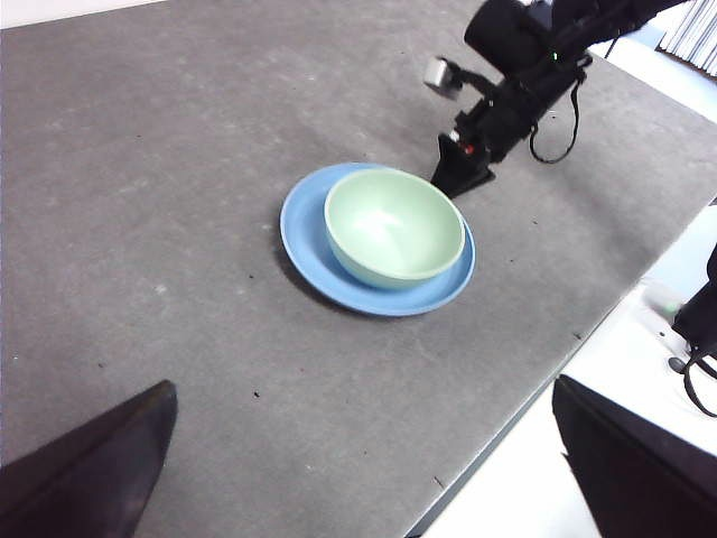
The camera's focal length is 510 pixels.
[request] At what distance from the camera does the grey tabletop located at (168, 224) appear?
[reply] 50.6 cm
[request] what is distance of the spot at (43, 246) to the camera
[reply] 46.3 cm
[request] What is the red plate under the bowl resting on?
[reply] The plate is blue, and it rests on the table.
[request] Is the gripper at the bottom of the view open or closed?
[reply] The gripper is open, with its two dark fingers wide apart.
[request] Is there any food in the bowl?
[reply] No, it's empty.
